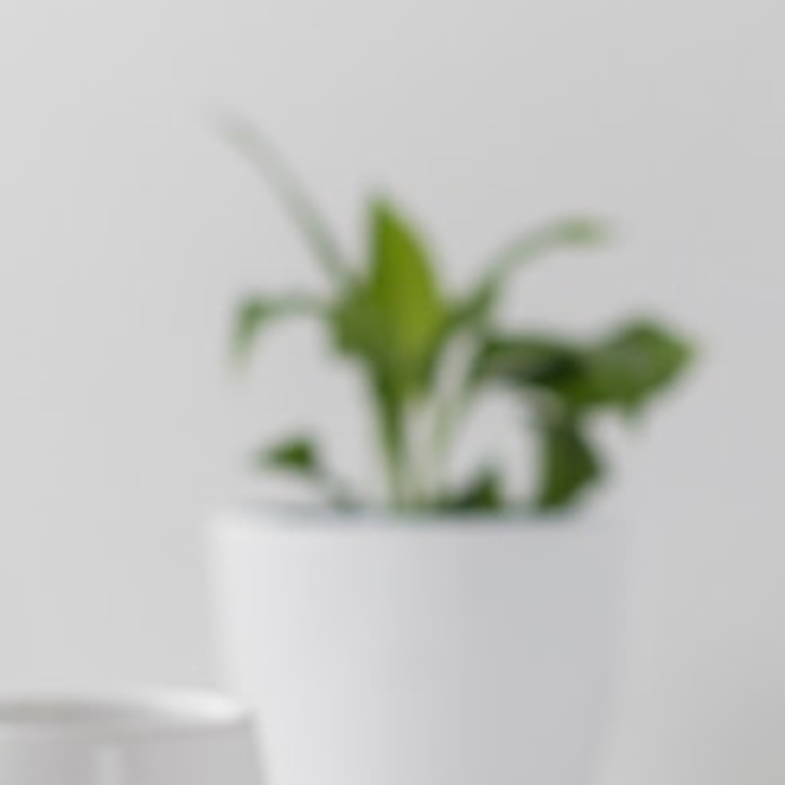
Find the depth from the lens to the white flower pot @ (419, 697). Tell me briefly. 155 centimetres from the camera.
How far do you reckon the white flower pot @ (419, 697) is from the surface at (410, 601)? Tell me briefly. Around 3 centimetres.
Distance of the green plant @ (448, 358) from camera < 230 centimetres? Yes.
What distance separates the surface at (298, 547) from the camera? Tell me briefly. Approximately 156 centimetres.
